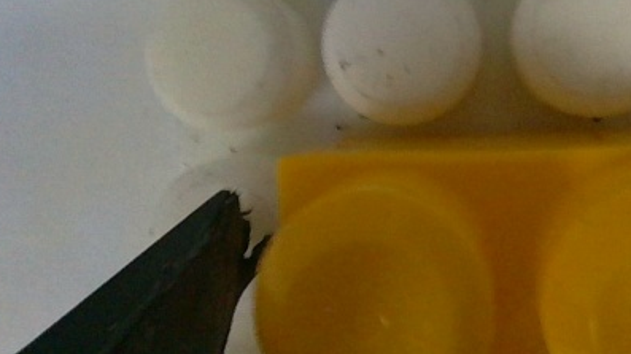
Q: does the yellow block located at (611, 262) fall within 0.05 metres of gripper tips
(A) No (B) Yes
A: B
